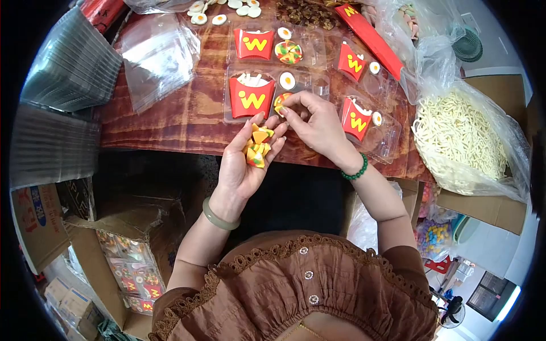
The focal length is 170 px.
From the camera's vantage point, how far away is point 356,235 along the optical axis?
25.46 inches

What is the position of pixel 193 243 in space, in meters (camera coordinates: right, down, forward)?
(-0.153, 0.127, 0.274)

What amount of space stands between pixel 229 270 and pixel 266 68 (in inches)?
13.57

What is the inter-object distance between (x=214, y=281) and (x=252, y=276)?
0.154ft

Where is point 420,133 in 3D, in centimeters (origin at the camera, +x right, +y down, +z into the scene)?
(45.0, -12.9, 39.8)

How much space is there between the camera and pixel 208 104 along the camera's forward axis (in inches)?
11.27

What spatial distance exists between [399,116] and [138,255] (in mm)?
927

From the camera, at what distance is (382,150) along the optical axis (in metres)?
0.368

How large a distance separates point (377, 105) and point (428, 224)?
139.1 cm

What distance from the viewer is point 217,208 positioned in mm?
261

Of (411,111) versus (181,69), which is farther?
(411,111)

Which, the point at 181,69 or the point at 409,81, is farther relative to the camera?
the point at 409,81

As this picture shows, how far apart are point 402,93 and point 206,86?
0.526 m

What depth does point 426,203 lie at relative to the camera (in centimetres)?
97.5

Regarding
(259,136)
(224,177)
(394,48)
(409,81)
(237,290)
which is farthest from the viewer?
(409,81)

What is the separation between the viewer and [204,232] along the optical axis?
0.272 meters

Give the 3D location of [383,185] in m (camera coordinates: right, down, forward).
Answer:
(0.191, 0.021, 0.274)

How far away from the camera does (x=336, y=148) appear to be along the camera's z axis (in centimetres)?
25.4

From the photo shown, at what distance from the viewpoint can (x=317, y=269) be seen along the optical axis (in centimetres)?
18.4

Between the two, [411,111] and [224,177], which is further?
[411,111]

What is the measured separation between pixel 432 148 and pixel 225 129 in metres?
0.601

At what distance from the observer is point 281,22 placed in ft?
0.901

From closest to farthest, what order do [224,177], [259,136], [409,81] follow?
[224,177] → [259,136] → [409,81]
